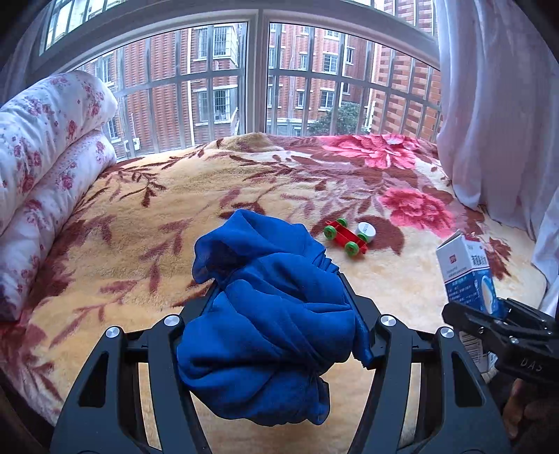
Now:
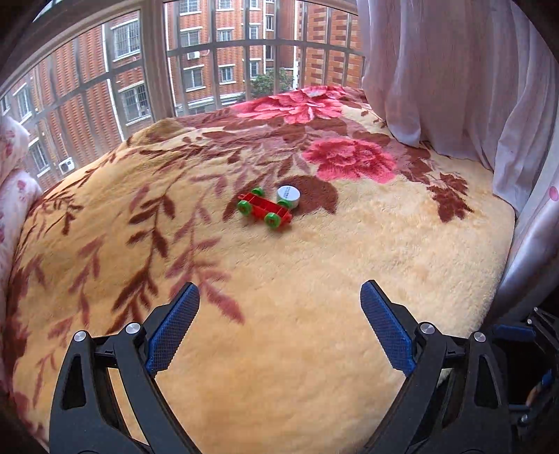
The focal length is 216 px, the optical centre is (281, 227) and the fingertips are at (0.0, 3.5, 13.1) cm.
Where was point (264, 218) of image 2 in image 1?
[344, 245]
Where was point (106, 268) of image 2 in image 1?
[188, 248]
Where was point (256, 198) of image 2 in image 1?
[340, 227]
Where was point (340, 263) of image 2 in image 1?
[399, 295]
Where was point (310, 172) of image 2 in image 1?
[384, 215]
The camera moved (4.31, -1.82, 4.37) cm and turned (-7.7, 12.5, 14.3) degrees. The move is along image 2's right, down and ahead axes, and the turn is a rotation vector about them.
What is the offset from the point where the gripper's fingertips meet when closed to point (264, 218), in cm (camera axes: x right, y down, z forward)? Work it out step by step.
Match in image 1: (344, 245)
Lens distortion: too large to triangulate
Estimated depth ≈ 26.5 cm
Right of the camera = (x − centre x) × depth ÷ focal length = (264 − 281) × 26.5 ÷ 216 = -2.1 cm
Down from the camera = (y − centre y) × depth ÷ focal length = (218 − 227) × 26.5 ÷ 216 = -1.1 cm
Offset = (right, down, depth) − fingertips = (-2.1, -1.1, 26.5) − (0.0, 3.5, 13.1) = (-2.1, -4.6, 13.4) cm
Between the fingers? no
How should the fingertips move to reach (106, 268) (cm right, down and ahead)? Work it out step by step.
Match in image 1: (188, 248)
Lens distortion: too large to triangulate
Estimated depth ≈ 19.5 cm
Right of the camera ≈ -21.5 cm
Down from the camera ≈ 5.0 cm
Offset = (right, down, depth) − fingertips = (-21.5, 5.0, 19.5) − (0.0, 3.5, 13.1) = (-21.5, 1.5, 6.4) cm
Between the fingers? no
